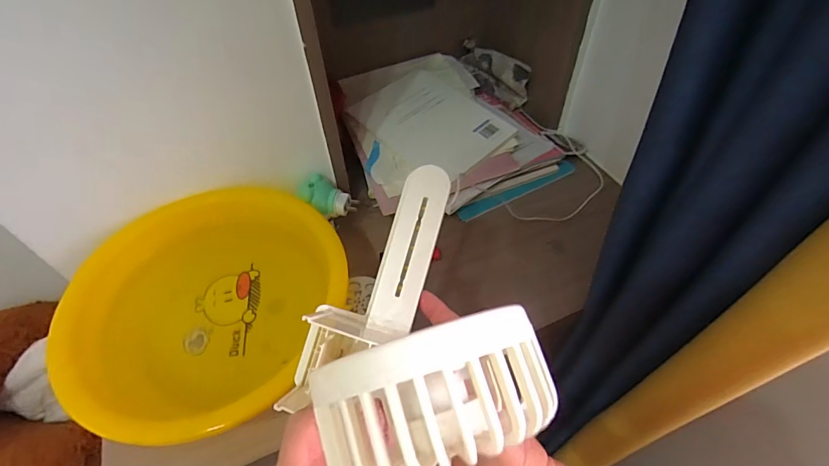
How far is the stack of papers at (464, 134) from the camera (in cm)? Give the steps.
Endpoints: (381, 213), (562, 151)
True size ≈ 30.9 cm
Apparent size = √((562 − 381)² + (213 − 151)²) = 191 px
Focal length ≈ 430 px
Distance = focal length × true size ÷ apparent size = 430 × 30.9 ÷ 191 = 69.6 cm
